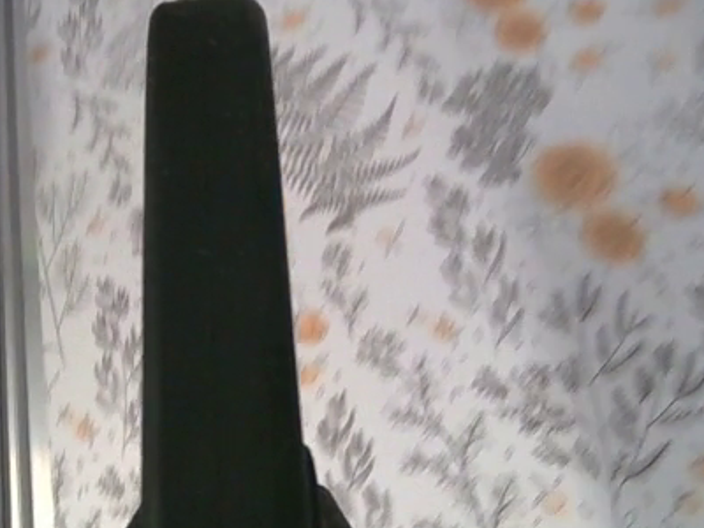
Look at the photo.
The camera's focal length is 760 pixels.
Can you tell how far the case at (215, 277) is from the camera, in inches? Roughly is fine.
It's about 2 inches away.
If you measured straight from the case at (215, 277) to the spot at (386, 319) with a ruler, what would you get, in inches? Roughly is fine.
Just about 14 inches.
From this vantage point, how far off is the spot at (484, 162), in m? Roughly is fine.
Roughly 0.44 metres.
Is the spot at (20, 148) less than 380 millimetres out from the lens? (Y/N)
N
